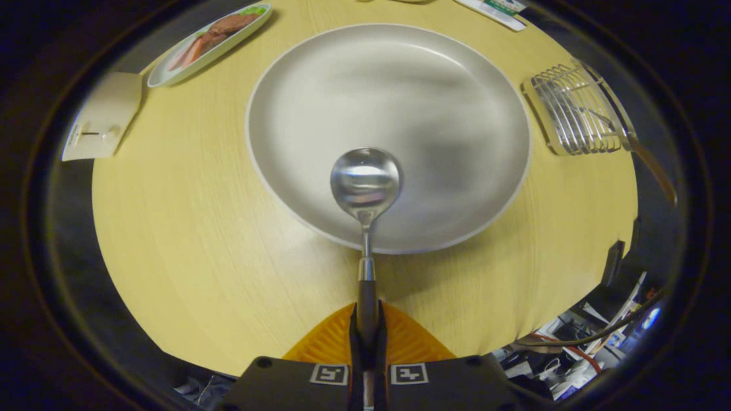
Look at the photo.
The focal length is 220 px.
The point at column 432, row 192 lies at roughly 14.9 centimeters from the camera.
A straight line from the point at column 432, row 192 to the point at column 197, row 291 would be 25.6 centimeters long.
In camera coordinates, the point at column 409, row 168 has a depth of 15.0 centimeters.
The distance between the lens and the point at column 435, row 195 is 14.9 centimeters.
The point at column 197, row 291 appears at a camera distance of 16.1 centimeters.
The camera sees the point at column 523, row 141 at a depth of 12.5 centimeters.
